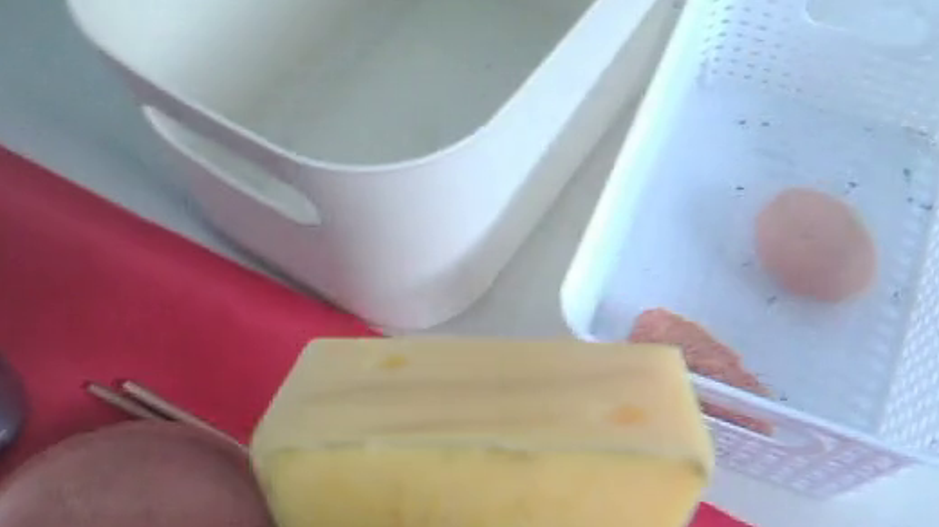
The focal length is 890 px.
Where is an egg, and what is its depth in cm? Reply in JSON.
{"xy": [813, 240], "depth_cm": 41.6}
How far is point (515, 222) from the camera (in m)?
0.38
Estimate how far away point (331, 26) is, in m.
0.48
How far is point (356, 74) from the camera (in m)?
0.47
